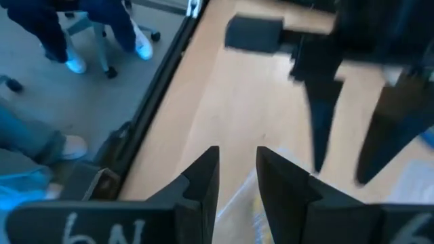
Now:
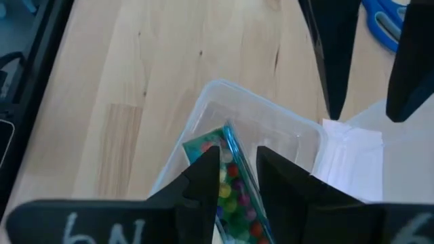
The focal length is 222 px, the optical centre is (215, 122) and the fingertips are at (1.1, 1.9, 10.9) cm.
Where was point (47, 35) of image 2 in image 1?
[149, 110]
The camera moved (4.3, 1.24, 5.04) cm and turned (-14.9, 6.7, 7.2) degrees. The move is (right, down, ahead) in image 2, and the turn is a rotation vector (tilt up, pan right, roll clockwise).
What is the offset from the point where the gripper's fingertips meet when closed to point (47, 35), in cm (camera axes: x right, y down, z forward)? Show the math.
Match in image 1: (149, 110)
Lens distortion: small
Corrected for the turn = (149, 110) rotated by (14.9, -6.7, -7.2) degrees = (111, 59)
Parallax in x = 111 - 47 = 64 px
Pixels from centre = 111 - 215 = -104 px
Depth = (focal length * move right - pixels from centre * move ahead) / parallax = (222 * 4.3 - (-104) * 5.04) / 64 = (954.6 - (-524.16)) / 64 = 1478.76 / 64 = 23.1 cm
Right of the camera ≈ -17.8 cm
Down from the camera ≈ -9.2 cm
Offset = (right, down, depth) - fingertips = (-17.8, -9.2, 23.1) - (1.1, 1.9, 10.9) = (-18.9, -11.1, 12.2) cm
Between the fingers? no
